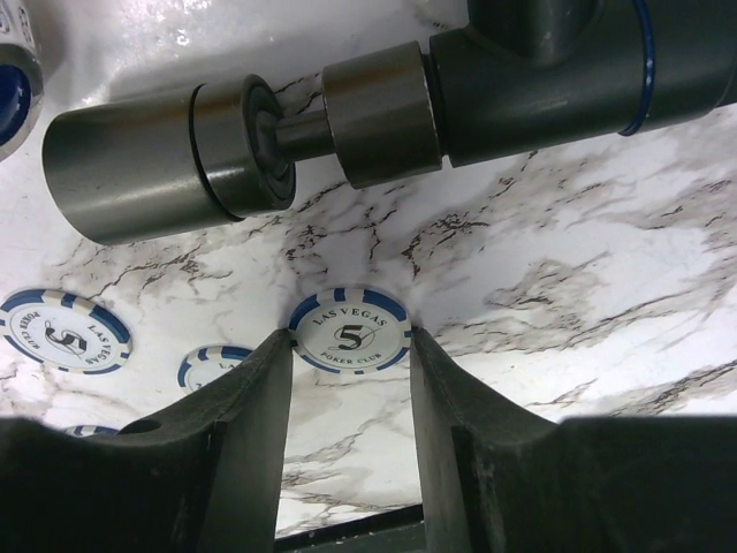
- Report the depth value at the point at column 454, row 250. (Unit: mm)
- 125 mm
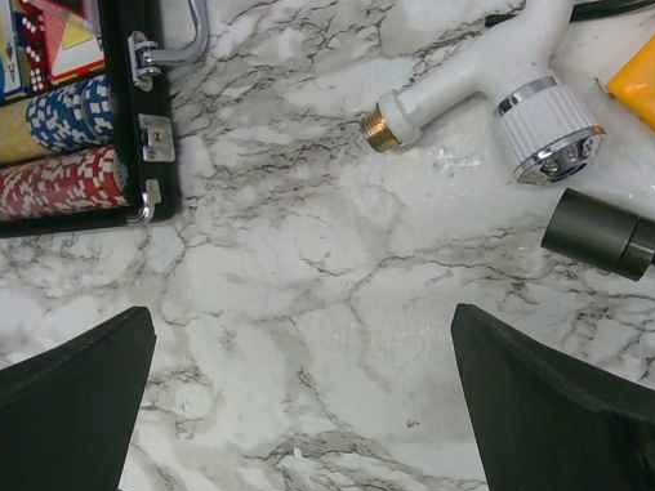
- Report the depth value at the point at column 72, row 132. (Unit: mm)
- 320 mm
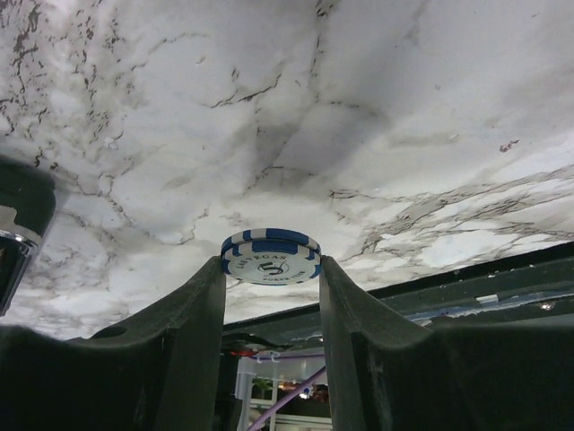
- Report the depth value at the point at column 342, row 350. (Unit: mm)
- 74 mm
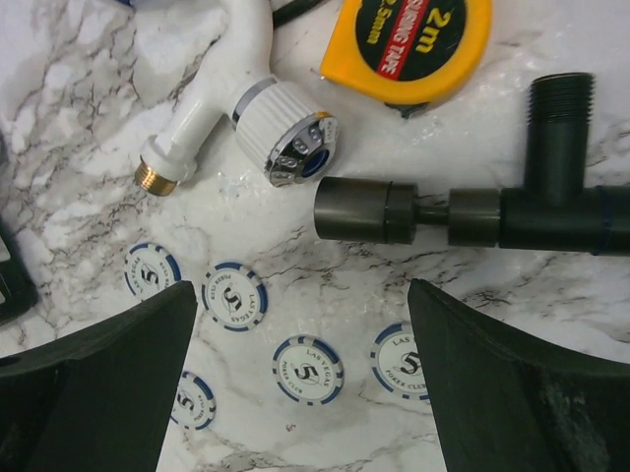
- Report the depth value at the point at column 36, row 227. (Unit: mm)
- 258 mm
